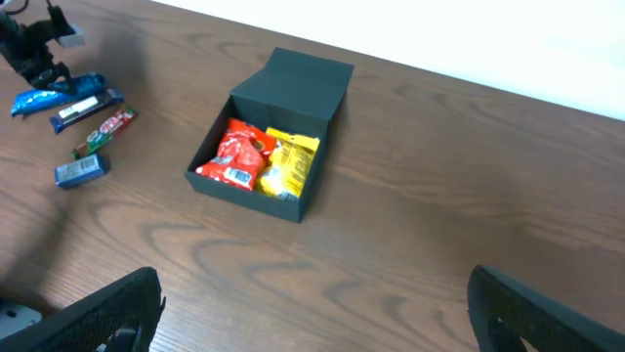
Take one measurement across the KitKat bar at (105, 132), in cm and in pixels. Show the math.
Actual size ~ 14.3 cm
Opposite edges: (75, 159), (132, 109)
Size in pixels = sqrt((132 - 75)**2 + (159 - 109)**2) = 76 px
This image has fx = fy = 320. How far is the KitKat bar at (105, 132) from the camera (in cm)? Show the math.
Distance = focal length * actual size / size in pixels = 320 * 14.3 / 76 = 60.2 cm
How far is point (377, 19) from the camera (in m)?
0.713
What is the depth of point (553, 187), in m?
0.616
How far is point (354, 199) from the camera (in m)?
0.588
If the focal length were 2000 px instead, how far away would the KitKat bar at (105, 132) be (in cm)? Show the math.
Distance = focal length * actual size / size in pixels = 2000 * 14.3 / 76 = 376.3 cm
